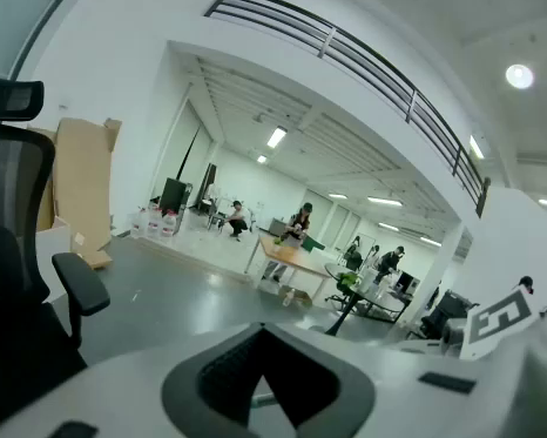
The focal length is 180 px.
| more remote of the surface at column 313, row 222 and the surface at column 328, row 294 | the surface at column 313, row 222 |
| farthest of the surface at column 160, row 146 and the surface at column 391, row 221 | the surface at column 391, row 221 |
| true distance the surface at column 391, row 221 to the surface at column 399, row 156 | 315 cm |
